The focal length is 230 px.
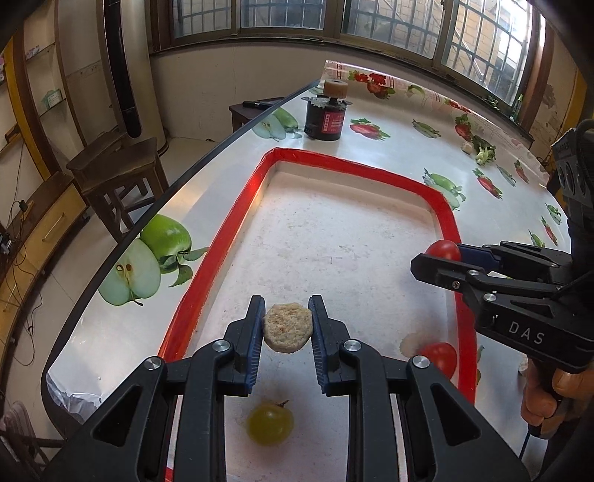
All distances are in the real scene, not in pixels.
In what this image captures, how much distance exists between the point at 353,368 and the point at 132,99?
1.86 m

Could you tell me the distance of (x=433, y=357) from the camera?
115 mm

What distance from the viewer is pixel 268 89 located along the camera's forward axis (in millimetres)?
1241

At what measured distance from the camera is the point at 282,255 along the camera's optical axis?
0.19m

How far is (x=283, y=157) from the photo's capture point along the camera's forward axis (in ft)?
0.79

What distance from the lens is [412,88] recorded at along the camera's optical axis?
38.2 cm

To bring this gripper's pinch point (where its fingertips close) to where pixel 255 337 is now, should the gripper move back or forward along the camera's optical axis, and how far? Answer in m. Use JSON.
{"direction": "back", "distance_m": 0.042}

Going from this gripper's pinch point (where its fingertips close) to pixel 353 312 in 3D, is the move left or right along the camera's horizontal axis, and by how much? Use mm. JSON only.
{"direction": "right", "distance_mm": 51}

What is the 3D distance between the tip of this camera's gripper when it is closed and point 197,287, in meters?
0.06

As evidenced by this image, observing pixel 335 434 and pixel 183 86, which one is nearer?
pixel 335 434

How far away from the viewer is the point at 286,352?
95 mm

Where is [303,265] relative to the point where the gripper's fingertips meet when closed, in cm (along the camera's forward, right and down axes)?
(5.1, 1.5, -1.7)

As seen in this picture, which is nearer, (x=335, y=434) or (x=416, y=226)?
(x=335, y=434)

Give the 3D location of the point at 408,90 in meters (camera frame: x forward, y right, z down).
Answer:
(0.387, 0.286, -0.355)

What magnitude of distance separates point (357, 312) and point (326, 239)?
0.07 meters

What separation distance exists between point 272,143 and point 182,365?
10.95 inches

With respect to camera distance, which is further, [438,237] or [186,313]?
[438,237]

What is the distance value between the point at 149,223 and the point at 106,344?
4.24 inches

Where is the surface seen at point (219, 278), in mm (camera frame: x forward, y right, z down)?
(168, -50, 27)

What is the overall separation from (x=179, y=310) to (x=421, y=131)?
546 millimetres

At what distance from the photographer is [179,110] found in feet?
5.02

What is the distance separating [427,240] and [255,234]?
0.572 ft

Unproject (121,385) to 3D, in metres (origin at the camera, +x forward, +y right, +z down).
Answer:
(0.050, -0.055, 0.048)

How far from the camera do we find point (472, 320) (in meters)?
0.13

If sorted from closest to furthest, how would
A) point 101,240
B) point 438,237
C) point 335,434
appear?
point 335,434 → point 438,237 → point 101,240

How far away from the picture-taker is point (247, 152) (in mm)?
254

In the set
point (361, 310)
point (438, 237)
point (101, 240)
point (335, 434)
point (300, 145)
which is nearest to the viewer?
point (335, 434)
